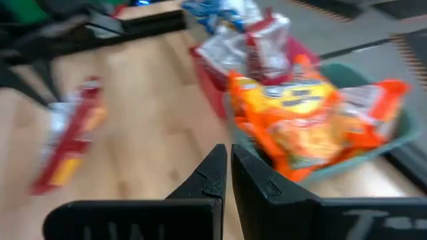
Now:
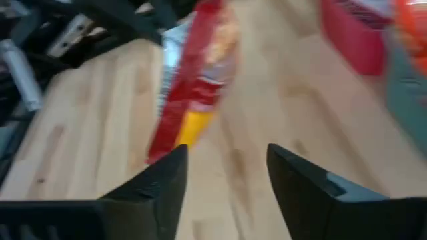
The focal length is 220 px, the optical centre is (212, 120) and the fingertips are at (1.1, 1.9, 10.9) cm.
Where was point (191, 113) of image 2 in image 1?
[67, 159]
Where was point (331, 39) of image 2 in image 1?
[202, 91]
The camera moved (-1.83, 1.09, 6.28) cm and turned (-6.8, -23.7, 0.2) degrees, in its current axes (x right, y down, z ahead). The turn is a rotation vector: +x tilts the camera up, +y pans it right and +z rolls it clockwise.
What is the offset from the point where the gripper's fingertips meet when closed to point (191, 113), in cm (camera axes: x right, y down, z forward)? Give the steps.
Match in image 1: (67, 159)
Lens distortion: small, but there's too little parallax to triangulate reliably
Estimated depth ≈ 14.3 cm
Right of the camera = (x - centre x) · depth / focal length = (191 - 212) · 14.3 / 220 = -1.4 cm
Down from the camera = (y - centre y) · depth / focal length = (113 - 120) · 14.3 / 220 = -0.5 cm
Offset = (right, down, depth) - fingertips = (-1.4, -0.5, 14.3) - (1.1, 1.9, 10.9) = (-2.5, -2.4, 3.4) cm
Would closing now pinch that exact spot? no
